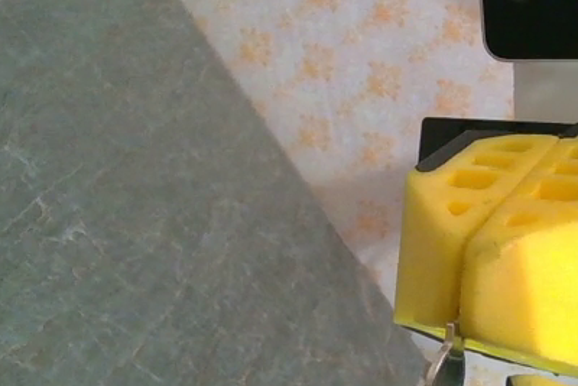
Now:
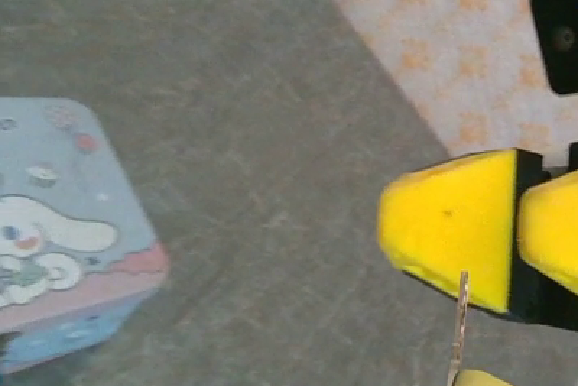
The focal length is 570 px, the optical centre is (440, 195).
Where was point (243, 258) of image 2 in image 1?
[18, 282]
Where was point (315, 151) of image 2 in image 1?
[127, 148]
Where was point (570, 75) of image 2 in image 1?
moved
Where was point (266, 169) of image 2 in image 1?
[60, 169]
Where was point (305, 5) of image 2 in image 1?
out of view
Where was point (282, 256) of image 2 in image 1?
[74, 278]
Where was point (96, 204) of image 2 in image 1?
out of view
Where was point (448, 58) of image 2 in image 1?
[292, 55]
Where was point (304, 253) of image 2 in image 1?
[104, 274]
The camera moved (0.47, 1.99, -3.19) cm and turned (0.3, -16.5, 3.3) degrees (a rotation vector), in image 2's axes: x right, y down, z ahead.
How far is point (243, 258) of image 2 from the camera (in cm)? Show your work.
In image 1: (18, 282)
Lens distortion: too large to triangulate
Depth by eye: about 45.0 cm
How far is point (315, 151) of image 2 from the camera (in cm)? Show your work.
In image 1: (127, 148)
Lens distortion: small
Without the rotation = (127, 148) rotated by (-0.3, 16.5, -3.3) degrees = (314, 168)
Parallax in y = 168 - 151 = 17 px
Pixels from centre = 168 - 195 = -27 px
Depth = (focal length * move down - pixels from centre * move ahead) / parallax = (570 * 1.99 - (-27) * (-3.19)) / 17 = (1134.3 - 86.13) / 17 = 1048.17 / 17 = 61.7 cm
